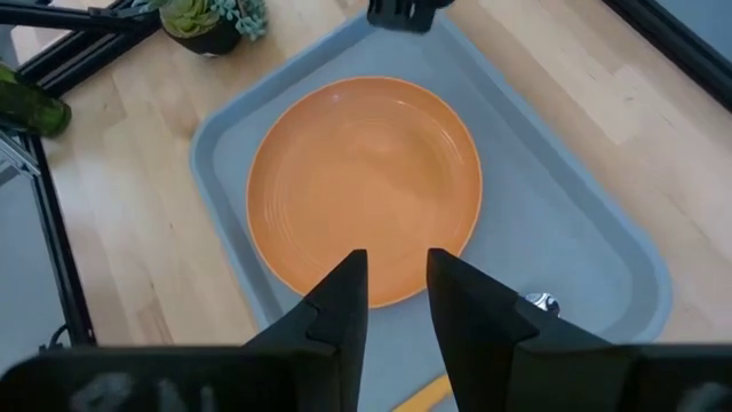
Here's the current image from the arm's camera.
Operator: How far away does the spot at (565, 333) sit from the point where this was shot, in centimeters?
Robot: approximately 6.1 cm
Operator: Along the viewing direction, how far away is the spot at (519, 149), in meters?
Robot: approximately 0.389 m
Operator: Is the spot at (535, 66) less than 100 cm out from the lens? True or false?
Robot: true
